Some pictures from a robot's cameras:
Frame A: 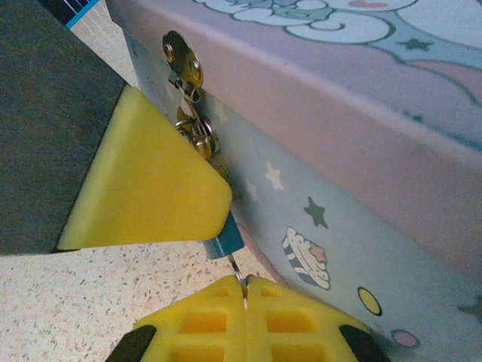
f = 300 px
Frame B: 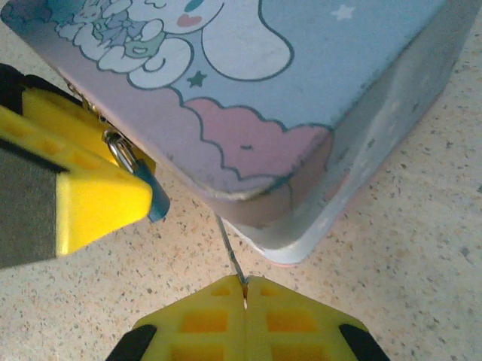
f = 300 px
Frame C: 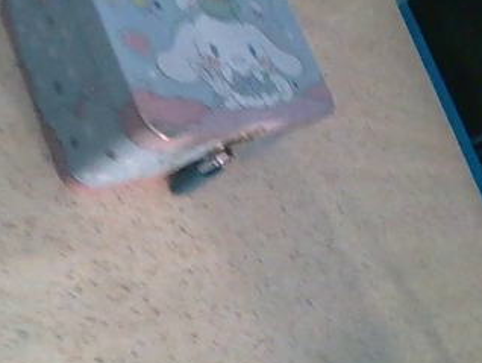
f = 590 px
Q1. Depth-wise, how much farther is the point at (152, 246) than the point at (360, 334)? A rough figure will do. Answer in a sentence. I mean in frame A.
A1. The point at (152, 246) is farther by 0.13 metres.

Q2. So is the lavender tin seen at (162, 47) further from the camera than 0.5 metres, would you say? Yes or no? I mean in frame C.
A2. no

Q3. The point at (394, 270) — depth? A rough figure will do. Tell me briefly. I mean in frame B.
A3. 0.15 metres or so.

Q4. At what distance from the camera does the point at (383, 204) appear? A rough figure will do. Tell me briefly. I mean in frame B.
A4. Maybe 0.15 metres.

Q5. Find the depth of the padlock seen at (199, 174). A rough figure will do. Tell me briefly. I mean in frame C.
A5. About 0.35 metres from the camera.

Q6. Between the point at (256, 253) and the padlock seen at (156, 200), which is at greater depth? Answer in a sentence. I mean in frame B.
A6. I think the point at (256, 253).

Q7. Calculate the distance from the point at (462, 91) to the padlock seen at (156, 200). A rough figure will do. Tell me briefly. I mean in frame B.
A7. ~0.16 metres

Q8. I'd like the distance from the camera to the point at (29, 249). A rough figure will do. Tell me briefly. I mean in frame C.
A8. Roughly 0.28 metres.

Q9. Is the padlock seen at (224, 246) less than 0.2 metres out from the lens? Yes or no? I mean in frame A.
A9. yes

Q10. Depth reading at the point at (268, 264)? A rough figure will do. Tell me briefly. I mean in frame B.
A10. Maybe 0.17 metres.

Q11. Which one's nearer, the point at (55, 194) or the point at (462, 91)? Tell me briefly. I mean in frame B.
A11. The point at (55, 194), it seems.

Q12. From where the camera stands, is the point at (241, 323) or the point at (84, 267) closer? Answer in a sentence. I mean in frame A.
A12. The point at (241, 323) is closer.

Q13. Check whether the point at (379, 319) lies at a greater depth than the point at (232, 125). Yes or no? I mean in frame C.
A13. yes

